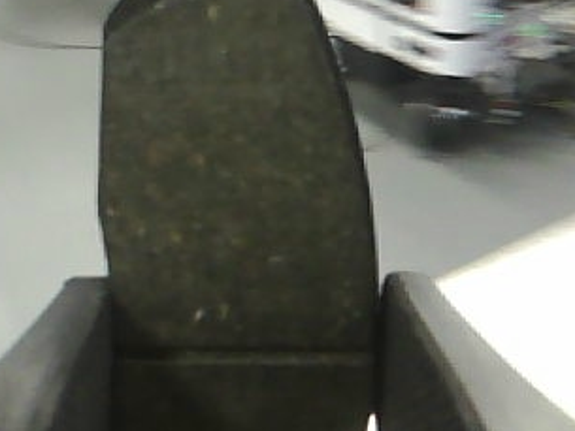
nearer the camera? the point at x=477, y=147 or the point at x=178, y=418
point at x=178, y=418
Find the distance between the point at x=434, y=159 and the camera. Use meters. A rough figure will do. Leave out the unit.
2.4
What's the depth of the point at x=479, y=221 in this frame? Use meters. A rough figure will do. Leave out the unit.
2.1
